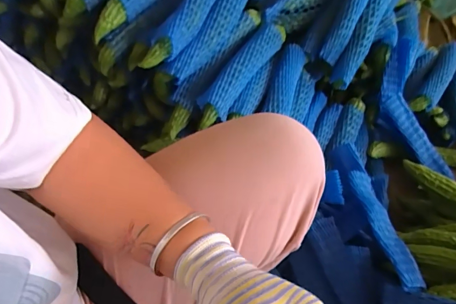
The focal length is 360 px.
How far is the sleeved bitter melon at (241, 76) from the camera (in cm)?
68.4
